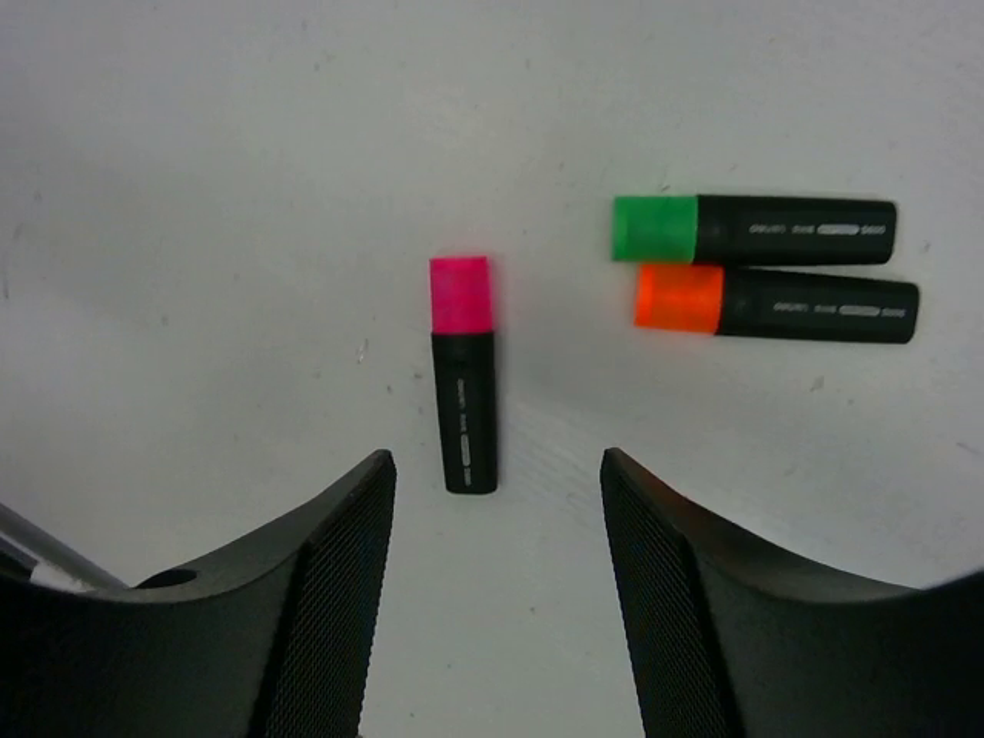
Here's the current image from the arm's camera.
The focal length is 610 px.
> Check whether the width of the pink-capped highlighter is under 56 mm.
A: No B: Yes
B
> Need depth of the pink-capped highlighter from the camera.
A: 884 mm B: 254 mm C: 385 mm D: 583 mm
B
> What's the end-to-end length of the pink-capped highlighter?
A: 70 mm B: 103 mm
B
